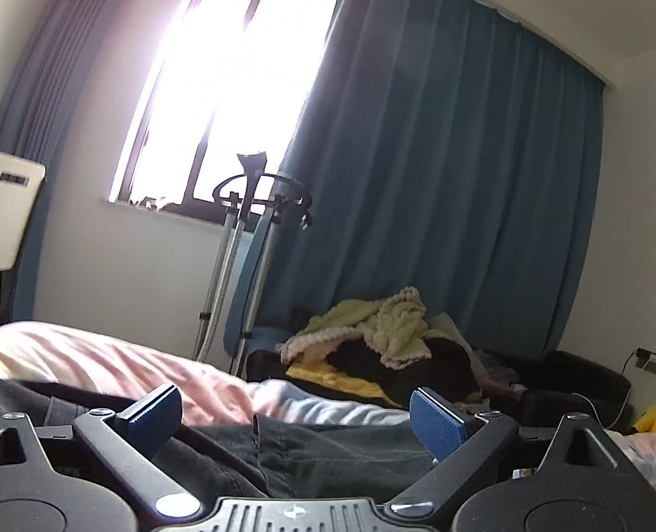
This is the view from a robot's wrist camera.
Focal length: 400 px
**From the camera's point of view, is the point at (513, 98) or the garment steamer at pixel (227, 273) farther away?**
The point at (513, 98) sits farther back.

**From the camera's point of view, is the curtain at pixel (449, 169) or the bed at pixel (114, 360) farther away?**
The curtain sits farther back.

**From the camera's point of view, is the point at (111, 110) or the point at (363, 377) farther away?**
The point at (111, 110) sits farther back.

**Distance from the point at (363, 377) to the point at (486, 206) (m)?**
Just about 1.01 m.

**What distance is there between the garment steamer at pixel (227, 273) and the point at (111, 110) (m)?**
I get 0.98 m.

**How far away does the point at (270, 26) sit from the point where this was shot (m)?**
Depth: 1.67 m.

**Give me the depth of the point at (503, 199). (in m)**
About 1.74 m.

